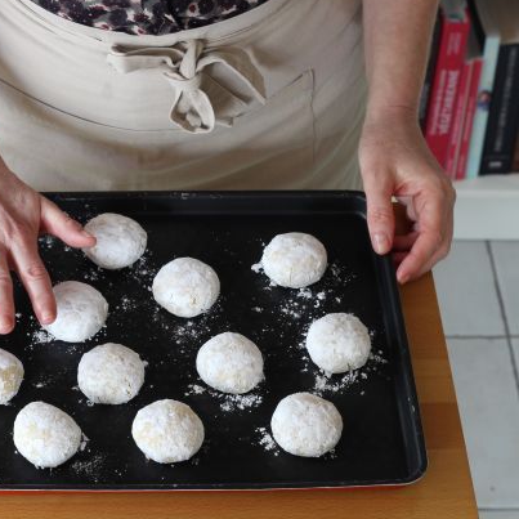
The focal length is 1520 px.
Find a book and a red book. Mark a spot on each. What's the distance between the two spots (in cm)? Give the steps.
Book: pixel (469, 120), depth ≈ 180.0 cm
Red book: pixel (446, 84), depth ≈ 175.6 cm
Difference across the image ≈ 5.3 cm
Depth difference = 180.0 - 175.6 = 4.4 cm
Total distance = √(difference across the image² + depth difference²) = √(5.3² + 4.4²) = 6.9 cm
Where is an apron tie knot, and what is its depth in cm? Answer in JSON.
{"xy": [198, 80], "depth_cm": 124.5}
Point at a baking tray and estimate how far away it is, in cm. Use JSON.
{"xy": [161, 347], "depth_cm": 120.7}
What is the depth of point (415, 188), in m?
1.221
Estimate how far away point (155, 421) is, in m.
1.132
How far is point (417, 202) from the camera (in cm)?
122.6
